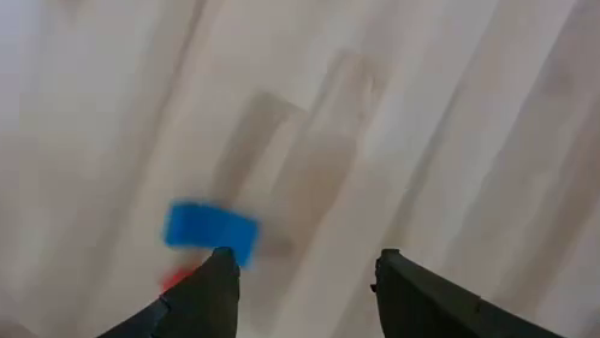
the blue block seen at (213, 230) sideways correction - Left by 5.2 centimetres.
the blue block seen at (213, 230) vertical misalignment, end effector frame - Down by 6.0 centimetres.
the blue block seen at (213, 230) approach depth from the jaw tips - 15.4 centimetres.
